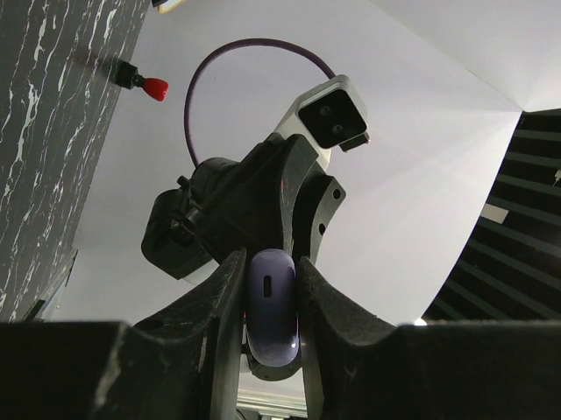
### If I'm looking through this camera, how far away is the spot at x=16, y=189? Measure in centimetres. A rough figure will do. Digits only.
29

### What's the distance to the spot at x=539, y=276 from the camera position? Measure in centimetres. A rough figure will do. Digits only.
176

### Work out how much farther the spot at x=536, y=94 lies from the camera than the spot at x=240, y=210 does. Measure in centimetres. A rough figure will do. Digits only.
59

